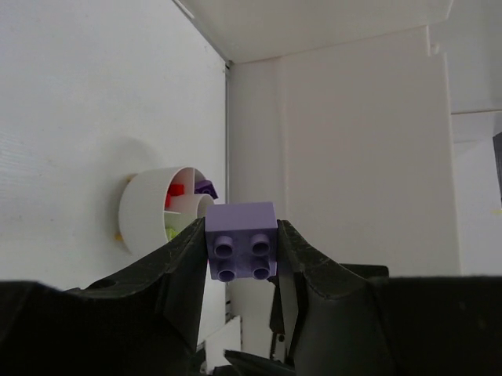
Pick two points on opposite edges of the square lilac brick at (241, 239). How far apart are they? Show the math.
True span: about 3.5 cm
Edge pixels: (240, 204), (244, 277)
Apparent span = sqrt((244 - 240)^2 + (277 - 204)^2) = 73 px
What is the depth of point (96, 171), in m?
0.416
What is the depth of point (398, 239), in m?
0.724
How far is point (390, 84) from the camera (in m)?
0.763
